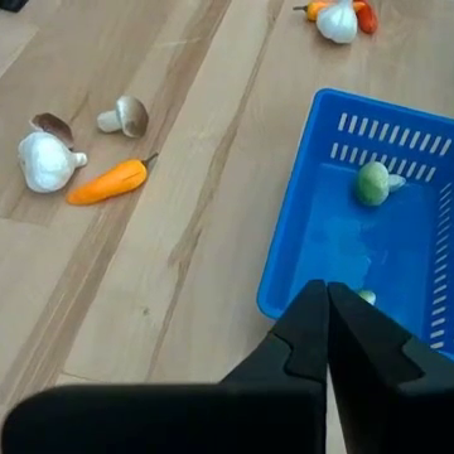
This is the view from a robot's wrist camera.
(1) For a 60 mm opening, is the mushroom located at [126, 119] narrow enough? True or false?
Solution: True
(2) What's the camera depth reading for the garlic bulb located at [336, 23]?
Solution: Approx. 351 mm
(3) What's the depth to the blue basket?
Solution: Approx. 273 mm
(4) Along the viewing direction, how far away is the mushroom located at [126, 119]?
Solution: Approx. 279 mm
